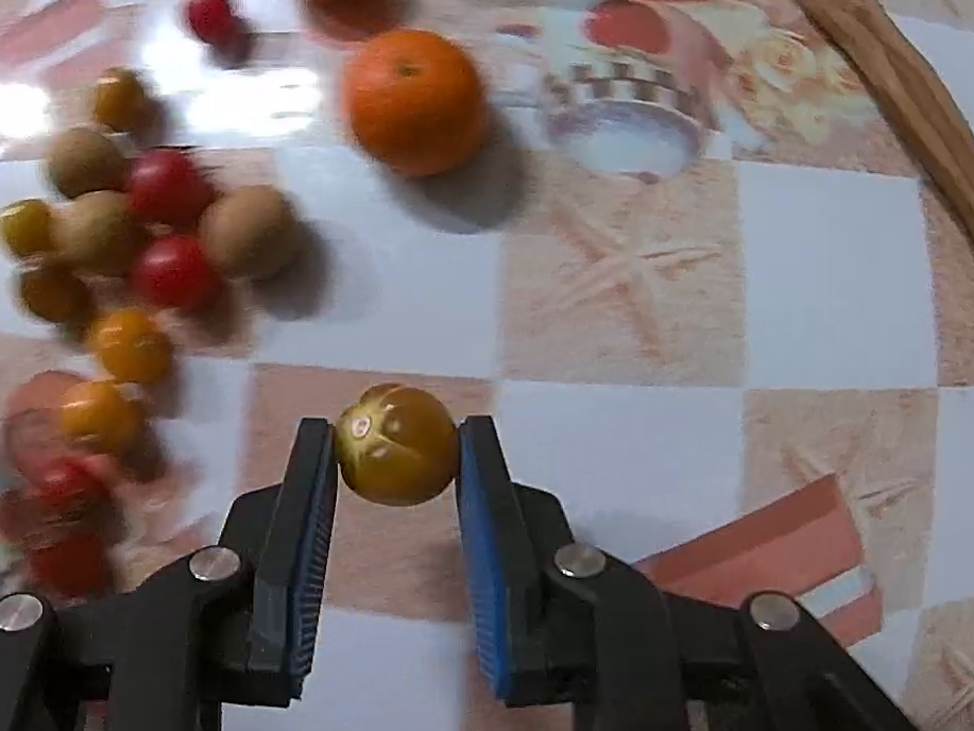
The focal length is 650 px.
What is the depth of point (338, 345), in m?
0.173
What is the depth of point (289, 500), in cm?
9.1
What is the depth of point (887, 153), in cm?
15.5
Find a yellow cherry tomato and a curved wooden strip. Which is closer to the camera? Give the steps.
Yellow cherry tomato: pixel (395, 444), depth ≈ 11.3 cm
Curved wooden strip: pixel (887, 62), depth ≈ 15.0 cm
Compare the depths: 11.3 < 15.0
Closer: yellow cherry tomato
